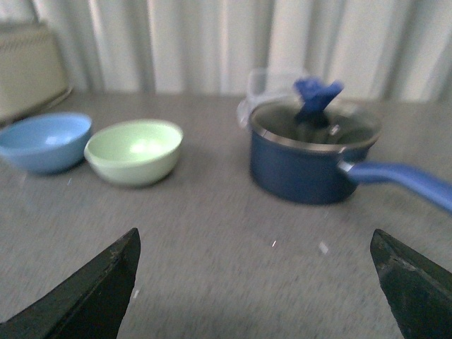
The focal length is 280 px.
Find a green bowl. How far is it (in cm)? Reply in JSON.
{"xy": [135, 152], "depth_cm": 45.8}
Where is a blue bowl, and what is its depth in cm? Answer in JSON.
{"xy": [51, 147], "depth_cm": 38.9}
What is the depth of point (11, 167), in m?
0.44
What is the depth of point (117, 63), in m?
0.74
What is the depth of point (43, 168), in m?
0.41
